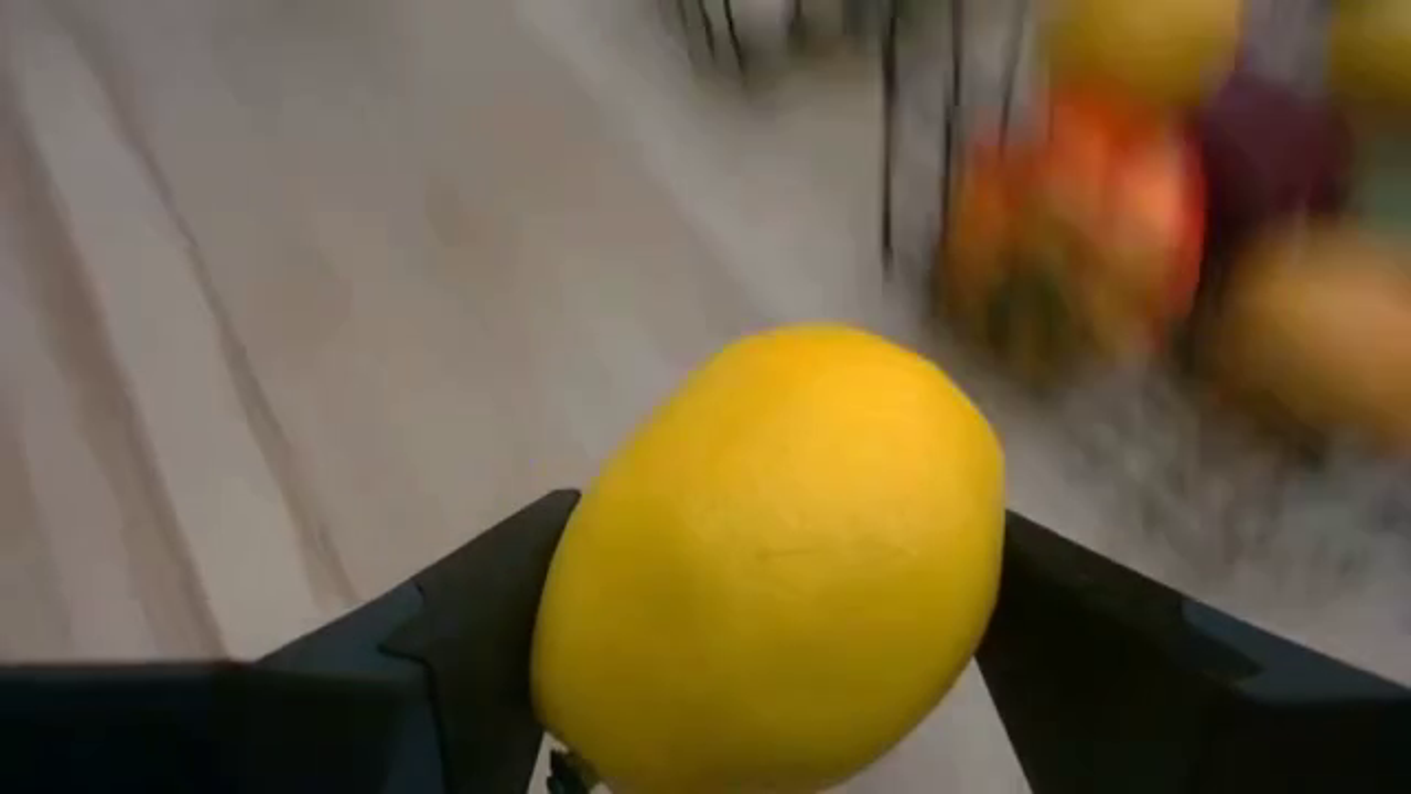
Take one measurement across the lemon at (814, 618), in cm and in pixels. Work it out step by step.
Physical size ≈ 4.3 cm
Endpoints: (631, 440), (917, 718)
Size in pixels = √((917 - 631)² + (718 - 440)²) = 399 px
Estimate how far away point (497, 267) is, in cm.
28.9
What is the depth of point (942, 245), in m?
0.248
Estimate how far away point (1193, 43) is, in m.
0.194
